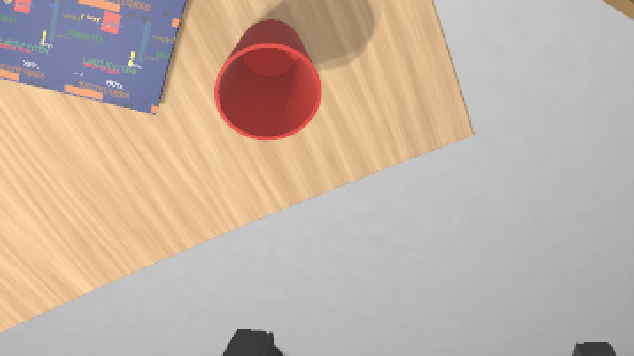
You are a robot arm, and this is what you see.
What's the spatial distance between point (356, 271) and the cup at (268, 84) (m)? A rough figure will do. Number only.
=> 1.4
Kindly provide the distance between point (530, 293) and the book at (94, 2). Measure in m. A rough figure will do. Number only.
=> 1.9
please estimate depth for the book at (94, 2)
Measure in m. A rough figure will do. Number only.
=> 0.4
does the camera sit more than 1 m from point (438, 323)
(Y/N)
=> Y
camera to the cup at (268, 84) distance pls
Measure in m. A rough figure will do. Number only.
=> 0.5
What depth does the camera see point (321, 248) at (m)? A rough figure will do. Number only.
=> 1.7
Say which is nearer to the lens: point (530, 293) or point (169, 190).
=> point (169, 190)
